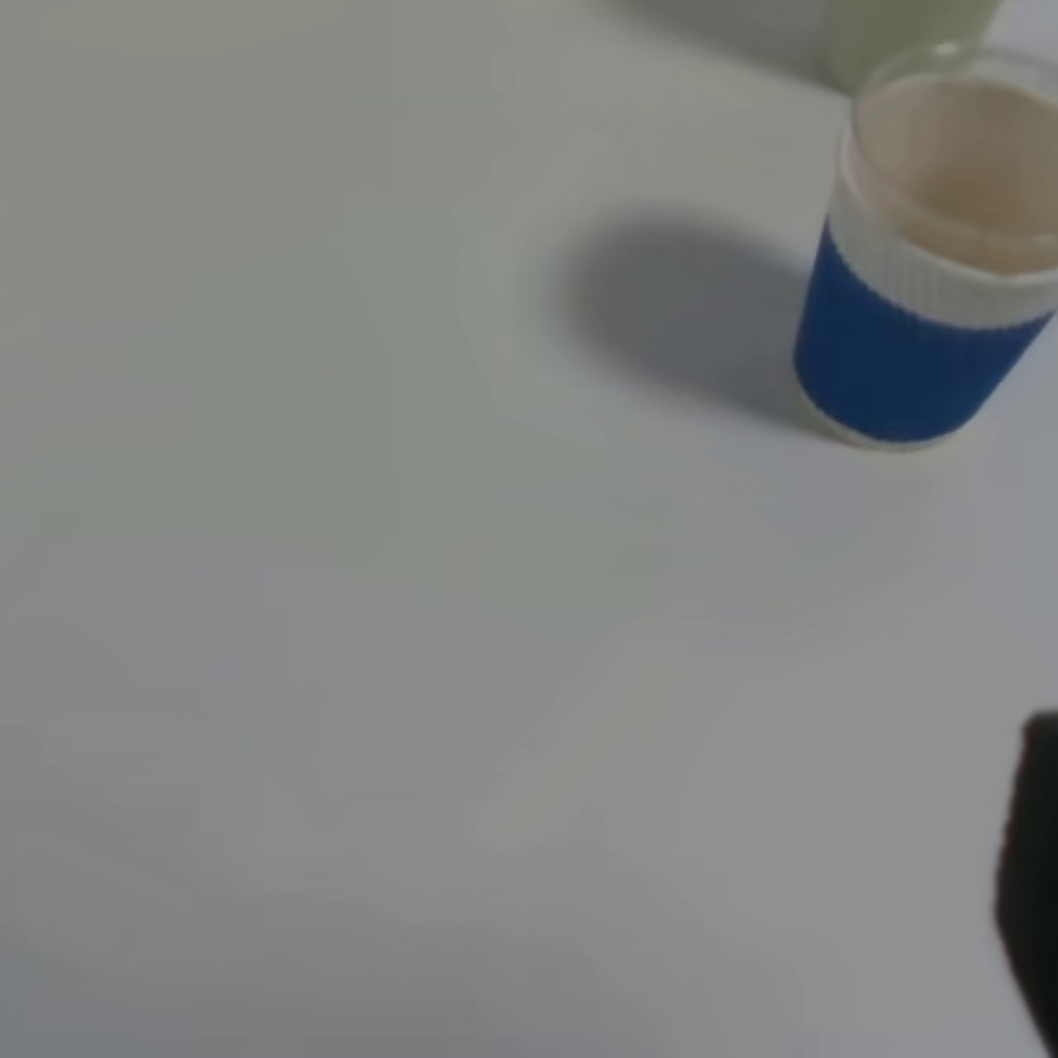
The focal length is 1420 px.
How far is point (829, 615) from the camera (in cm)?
38.3
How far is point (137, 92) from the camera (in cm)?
49.8
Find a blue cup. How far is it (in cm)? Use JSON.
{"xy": [955, 249], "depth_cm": 33.7}
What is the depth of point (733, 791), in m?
0.36
